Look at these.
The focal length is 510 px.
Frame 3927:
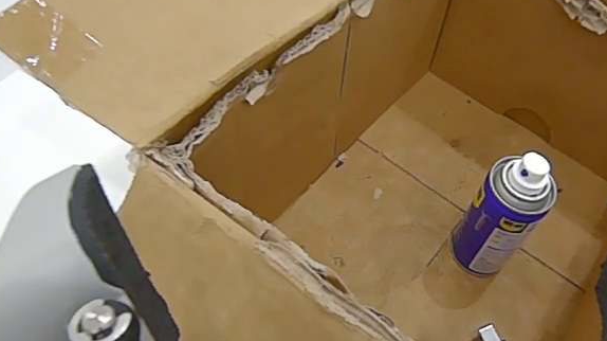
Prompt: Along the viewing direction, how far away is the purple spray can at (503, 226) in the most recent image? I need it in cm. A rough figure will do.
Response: 32 centimeters.

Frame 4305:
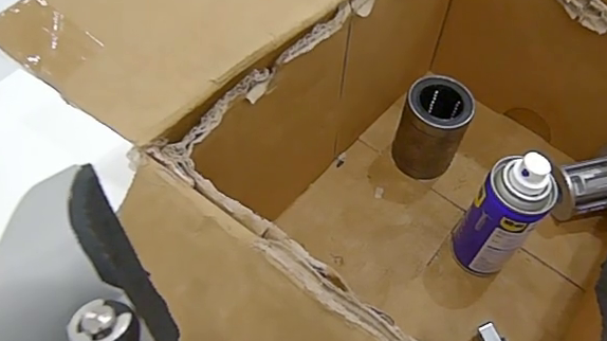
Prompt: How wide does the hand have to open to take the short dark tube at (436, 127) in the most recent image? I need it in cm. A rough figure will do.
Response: 5 centimeters.

